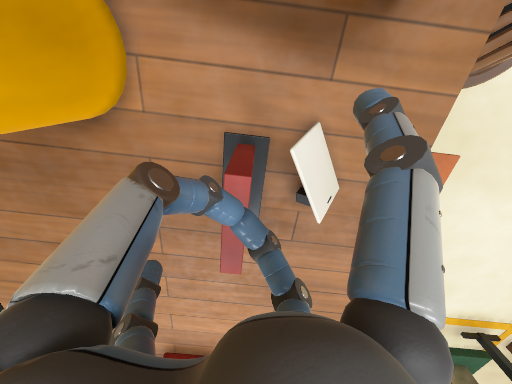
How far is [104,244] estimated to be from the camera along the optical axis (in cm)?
5.6

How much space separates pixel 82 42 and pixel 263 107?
294 millimetres

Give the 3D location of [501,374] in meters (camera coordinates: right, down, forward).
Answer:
(2.975, 2.212, 2.457)

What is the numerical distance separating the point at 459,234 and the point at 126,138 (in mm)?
2158

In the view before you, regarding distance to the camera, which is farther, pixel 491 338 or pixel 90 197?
pixel 491 338

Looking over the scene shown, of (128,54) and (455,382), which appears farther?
(455,382)

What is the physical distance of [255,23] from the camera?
35.4 cm

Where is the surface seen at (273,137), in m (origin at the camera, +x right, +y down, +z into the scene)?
(0.038, -0.119, 0.443)

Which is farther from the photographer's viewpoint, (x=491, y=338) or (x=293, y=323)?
(x=491, y=338)

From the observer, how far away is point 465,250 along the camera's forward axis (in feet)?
5.232

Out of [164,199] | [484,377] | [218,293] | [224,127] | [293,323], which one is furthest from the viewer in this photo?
[484,377]

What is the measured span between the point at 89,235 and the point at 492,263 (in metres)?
2.596

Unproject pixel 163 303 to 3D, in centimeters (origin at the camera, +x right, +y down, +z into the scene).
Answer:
(-32.8, 39.5, 71.9)

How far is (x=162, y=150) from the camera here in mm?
463

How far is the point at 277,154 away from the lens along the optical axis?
46.1cm

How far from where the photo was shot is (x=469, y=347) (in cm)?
221.0

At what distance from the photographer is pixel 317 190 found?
0.406 m

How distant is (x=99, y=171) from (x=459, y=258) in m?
2.392

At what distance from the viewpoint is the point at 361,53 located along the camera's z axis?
14.57 inches

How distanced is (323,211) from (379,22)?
348 mm

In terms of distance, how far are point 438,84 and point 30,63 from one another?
63.0 centimetres

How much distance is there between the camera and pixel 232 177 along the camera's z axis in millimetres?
288

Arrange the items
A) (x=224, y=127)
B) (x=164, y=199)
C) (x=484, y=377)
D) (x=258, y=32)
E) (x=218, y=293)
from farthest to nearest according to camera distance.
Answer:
(x=484, y=377) > (x=218, y=293) > (x=224, y=127) > (x=258, y=32) > (x=164, y=199)
